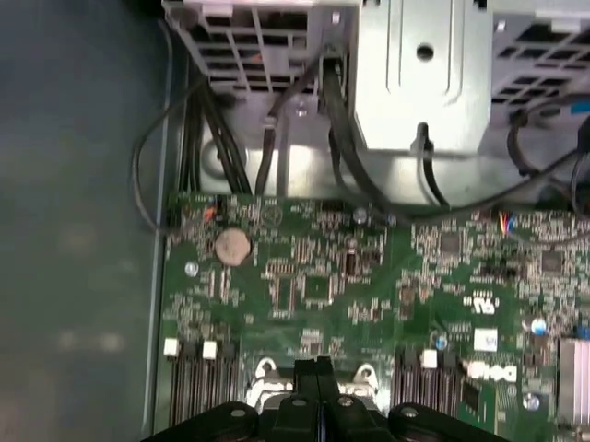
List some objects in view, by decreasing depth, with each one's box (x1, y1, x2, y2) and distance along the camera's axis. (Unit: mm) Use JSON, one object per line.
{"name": "black cable", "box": [189, 97, 205, 192], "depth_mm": 227}
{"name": "black cable", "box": [178, 104, 192, 192], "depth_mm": 225}
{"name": "black cable", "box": [201, 84, 252, 194], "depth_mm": 222}
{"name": "black cable", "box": [328, 130, 368, 208], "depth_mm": 219}
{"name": "green circuit board", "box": [156, 193, 590, 442], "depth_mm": 205}
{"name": "black memory slot", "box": [182, 359, 192, 422], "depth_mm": 203}
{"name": "black memory slot", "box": [169, 361, 179, 425], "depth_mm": 203}
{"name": "black memory slot", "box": [187, 358, 199, 416], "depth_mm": 203}
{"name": "black memory slot", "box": [210, 359, 225, 407], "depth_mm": 202}
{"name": "black memory slot", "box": [402, 369, 414, 402], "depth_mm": 201}
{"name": "black memory slot", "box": [421, 370, 436, 408], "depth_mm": 200}
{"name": "black cable", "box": [507, 93, 590, 176], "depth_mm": 196}
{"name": "black cable", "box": [254, 57, 320, 195], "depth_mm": 182}
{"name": "black cable", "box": [323, 67, 577, 225], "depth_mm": 140}
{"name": "black cable", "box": [418, 125, 449, 206], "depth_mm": 130}

